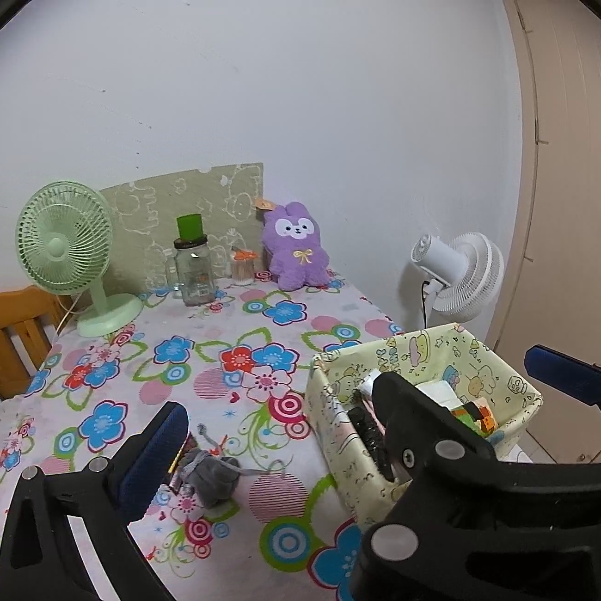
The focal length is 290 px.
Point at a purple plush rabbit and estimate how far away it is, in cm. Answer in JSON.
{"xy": [295, 246], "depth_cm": 61.0}
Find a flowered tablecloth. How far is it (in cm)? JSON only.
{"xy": [218, 352], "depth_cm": 43.9}
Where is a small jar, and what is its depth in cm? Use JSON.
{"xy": [243, 268], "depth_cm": 63.7}
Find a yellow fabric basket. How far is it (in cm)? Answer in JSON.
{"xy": [509, 383], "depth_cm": 23.7}
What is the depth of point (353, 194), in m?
0.72
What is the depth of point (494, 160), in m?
0.79
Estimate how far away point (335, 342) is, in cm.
45.6
